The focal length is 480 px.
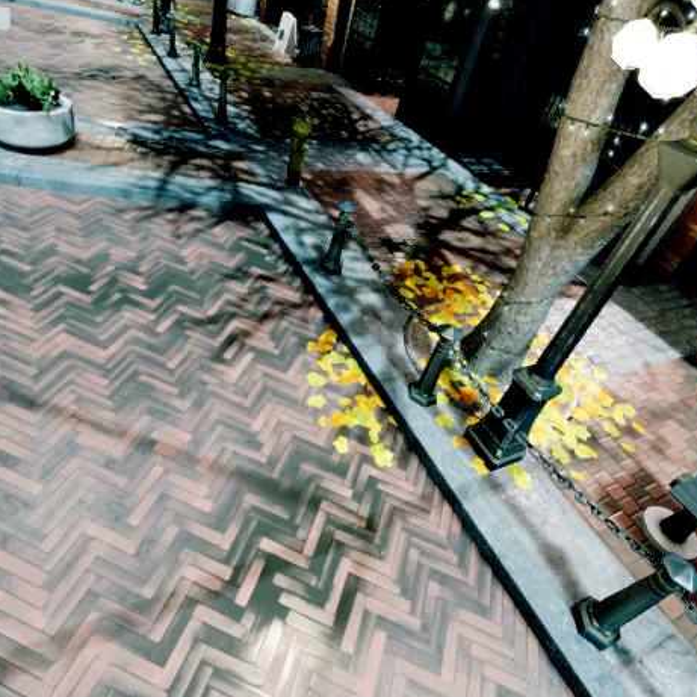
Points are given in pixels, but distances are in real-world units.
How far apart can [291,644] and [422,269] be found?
14.3 ft

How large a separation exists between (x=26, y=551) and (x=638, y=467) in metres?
4.80

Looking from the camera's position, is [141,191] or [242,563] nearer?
[242,563]

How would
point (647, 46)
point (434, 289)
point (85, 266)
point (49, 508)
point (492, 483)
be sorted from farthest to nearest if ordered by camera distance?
point (434, 289) → point (85, 266) → point (492, 483) → point (49, 508) → point (647, 46)

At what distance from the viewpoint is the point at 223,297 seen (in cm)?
505

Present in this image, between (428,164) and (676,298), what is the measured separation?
4.69 meters

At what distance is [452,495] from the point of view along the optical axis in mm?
3839

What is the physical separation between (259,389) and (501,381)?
7.73 ft

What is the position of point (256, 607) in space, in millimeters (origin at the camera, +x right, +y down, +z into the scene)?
(-564, 1550, 3051)

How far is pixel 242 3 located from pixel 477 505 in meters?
17.9

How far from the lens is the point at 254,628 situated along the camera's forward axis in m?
2.97

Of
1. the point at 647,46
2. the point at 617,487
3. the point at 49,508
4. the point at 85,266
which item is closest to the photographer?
the point at 647,46

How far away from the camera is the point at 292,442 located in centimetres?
396

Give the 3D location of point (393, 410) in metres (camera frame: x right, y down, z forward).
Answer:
(0.39, 0.53, 4.36)

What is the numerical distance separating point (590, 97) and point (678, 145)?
117 cm

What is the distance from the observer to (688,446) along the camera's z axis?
4.91 metres

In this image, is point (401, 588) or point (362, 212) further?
point (362, 212)

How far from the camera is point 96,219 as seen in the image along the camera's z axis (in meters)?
5.51

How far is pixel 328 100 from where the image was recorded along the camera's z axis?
10.8 meters

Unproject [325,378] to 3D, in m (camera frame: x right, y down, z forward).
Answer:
(-0.22, 0.27, 4.55)

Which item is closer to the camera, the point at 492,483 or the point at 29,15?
the point at 492,483

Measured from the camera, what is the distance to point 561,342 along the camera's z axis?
3.38 metres

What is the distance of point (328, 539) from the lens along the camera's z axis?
347 cm
